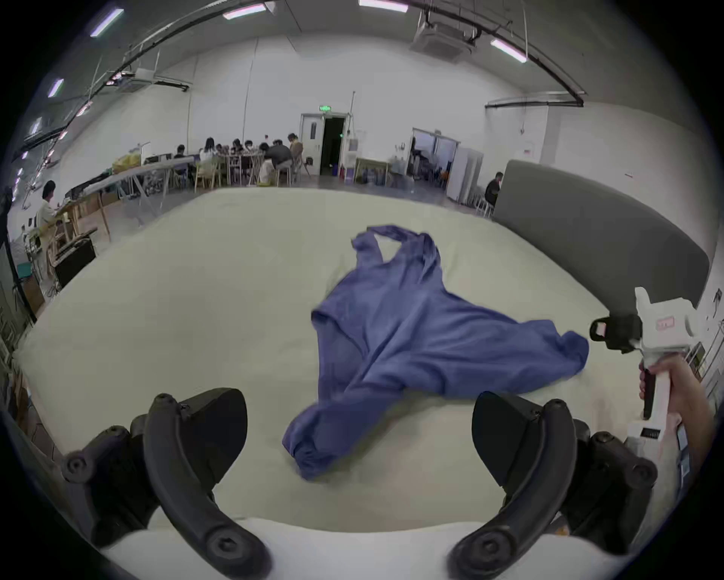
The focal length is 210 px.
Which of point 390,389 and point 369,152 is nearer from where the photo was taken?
point 390,389

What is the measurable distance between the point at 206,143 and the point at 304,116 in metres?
3.35

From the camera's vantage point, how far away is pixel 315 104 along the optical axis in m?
4.89

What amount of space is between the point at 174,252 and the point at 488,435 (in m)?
0.68

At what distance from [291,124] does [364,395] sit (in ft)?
25.06

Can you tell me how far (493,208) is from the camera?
16.904 ft

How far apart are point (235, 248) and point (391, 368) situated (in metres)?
0.45

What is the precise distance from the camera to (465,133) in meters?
5.54

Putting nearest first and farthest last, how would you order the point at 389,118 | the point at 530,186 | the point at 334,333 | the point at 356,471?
the point at 356,471
the point at 334,333
the point at 530,186
the point at 389,118

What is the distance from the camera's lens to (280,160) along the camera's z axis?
3.86m

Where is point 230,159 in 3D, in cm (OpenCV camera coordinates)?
(-320.3, -319.3, 394.0)

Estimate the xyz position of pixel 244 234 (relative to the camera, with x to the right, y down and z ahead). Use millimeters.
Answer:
(-325, -155, 521)

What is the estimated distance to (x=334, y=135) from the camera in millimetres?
5730

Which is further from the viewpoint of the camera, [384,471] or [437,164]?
[437,164]

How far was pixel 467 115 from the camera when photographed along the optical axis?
201.75 inches

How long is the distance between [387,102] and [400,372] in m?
7.70

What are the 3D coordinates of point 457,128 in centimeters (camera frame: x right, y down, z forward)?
(325.3, -552.5, 546.6)

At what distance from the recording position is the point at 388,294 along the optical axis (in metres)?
0.35

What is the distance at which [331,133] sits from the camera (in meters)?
5.68

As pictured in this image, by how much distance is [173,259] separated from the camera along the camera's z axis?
14.85 inches

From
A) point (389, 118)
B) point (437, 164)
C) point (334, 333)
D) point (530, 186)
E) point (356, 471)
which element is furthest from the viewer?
point (437, 164)

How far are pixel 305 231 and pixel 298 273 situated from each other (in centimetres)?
23.0

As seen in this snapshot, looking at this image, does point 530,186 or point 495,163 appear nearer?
point 530,186
